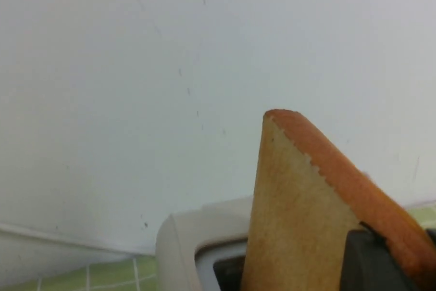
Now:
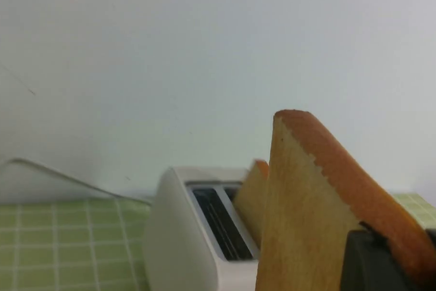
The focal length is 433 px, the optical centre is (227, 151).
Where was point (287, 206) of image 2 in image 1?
moved
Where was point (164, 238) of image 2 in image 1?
out of view
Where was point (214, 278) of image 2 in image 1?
out of view
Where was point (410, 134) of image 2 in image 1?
out of view
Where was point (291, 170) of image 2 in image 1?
moved
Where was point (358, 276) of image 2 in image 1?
on the gripper
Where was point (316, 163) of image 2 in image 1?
moved
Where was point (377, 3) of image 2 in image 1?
out of view
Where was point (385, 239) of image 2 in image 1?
on the gripper
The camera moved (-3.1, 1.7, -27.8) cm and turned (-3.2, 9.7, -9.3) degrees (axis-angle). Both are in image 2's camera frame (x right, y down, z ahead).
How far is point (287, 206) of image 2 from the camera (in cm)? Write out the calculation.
Same point in image 1: it moved, so can't triangulate
Depth by eye ≈ 17.8 cm
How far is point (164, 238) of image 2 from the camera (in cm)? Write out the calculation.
Same point in image 1: out of view, so can't triangulate
Depth by eye ≈ 50.2 cm
